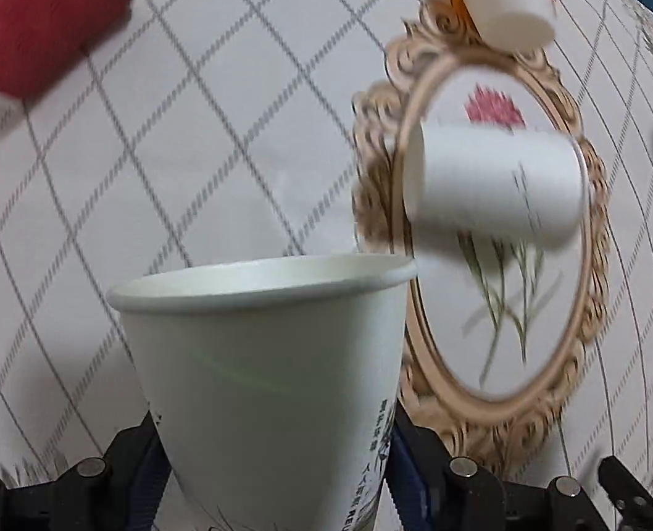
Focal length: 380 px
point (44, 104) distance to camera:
18.5 cm
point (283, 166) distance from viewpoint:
20.5 cm
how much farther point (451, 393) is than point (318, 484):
14.4 cm
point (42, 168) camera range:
18.4 cm
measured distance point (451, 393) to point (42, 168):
29.3 cm
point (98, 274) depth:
18.8 cm
